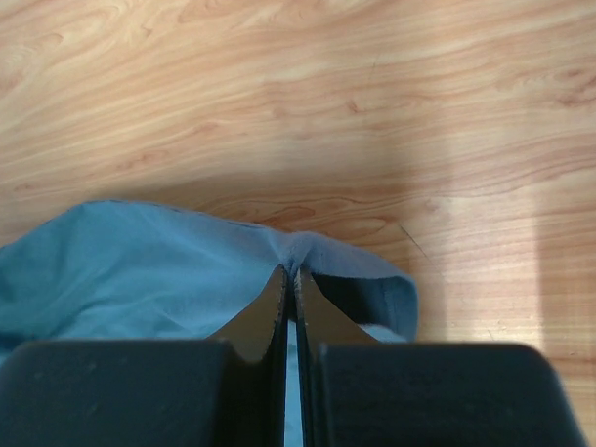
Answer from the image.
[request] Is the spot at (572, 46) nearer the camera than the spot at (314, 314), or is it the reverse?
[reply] The spot at (314, 314)
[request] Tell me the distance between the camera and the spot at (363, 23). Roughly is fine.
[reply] 9 inches
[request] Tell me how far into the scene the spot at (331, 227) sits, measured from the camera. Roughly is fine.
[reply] 11 inches
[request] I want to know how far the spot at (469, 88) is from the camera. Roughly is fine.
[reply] 9 inches
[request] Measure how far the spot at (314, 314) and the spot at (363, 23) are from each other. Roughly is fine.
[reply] 8 inches
